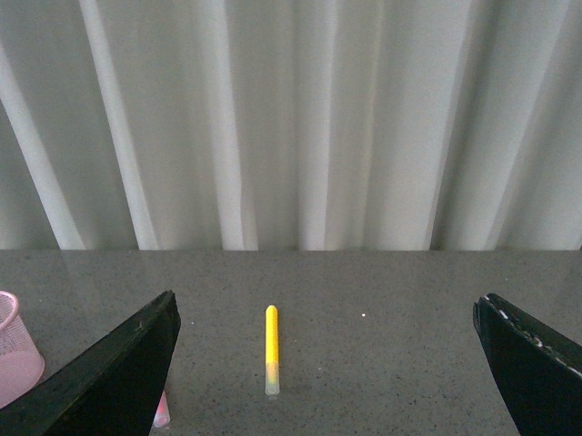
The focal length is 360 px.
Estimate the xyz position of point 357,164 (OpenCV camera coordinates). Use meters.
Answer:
(0.114, -0.099, 0.621)

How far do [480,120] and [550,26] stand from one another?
0.142 meters

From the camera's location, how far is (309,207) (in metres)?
0.633

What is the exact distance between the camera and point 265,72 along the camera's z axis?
0.543m

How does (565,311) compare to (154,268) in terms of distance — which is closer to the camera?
(565,311)

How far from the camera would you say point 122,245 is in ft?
2.346

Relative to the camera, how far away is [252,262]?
2.056 ft

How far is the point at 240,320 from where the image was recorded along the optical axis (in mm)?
502

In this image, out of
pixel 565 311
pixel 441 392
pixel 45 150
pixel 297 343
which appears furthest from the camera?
pixel 45 150

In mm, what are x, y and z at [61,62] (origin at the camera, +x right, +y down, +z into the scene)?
(-346, -242, 540)

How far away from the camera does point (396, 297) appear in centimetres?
54.3

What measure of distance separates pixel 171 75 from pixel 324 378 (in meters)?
0.475

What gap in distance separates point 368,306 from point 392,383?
0.422ft

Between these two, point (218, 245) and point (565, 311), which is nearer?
point (565, 311)

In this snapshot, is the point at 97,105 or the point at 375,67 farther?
the point at 97,105

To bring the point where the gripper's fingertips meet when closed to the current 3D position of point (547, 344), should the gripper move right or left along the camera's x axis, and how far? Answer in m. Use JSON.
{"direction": "right", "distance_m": 0.046}

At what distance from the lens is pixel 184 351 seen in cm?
45.4

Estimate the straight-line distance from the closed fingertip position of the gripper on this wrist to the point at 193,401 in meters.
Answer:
0.360

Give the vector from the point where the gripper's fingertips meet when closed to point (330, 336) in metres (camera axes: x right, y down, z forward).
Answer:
(0.044, 0.127, 0.373)

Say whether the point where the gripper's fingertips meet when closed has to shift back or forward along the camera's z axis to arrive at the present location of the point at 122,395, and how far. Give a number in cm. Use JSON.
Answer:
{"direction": "back", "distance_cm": 2.7}

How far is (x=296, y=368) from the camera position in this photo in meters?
0.431

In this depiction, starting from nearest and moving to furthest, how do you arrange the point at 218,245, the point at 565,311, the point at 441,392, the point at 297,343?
the point at 441,392, the point at 297,343, the point at 565,311, the point at 218,245

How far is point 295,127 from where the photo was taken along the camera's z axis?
0.591 metres

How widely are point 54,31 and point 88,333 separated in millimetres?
434

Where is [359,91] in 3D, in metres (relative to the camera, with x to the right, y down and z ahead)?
(0.104, -0.200, 0.550)

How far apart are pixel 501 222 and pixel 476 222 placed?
4.1 cm

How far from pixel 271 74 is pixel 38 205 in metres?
0.494
